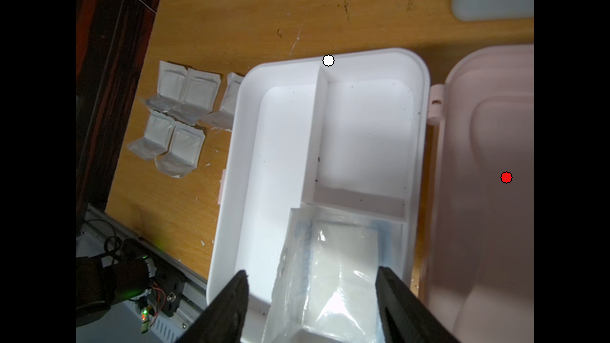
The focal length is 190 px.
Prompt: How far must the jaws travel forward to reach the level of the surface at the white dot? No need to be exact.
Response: 10 centimetres ahead.

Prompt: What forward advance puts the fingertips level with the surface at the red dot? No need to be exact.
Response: About 5 centimetres, forward only.

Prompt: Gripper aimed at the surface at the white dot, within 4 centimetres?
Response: Nope.

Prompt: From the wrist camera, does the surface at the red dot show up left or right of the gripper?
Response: My answer: right.

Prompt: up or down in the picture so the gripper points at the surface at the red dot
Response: Go up.

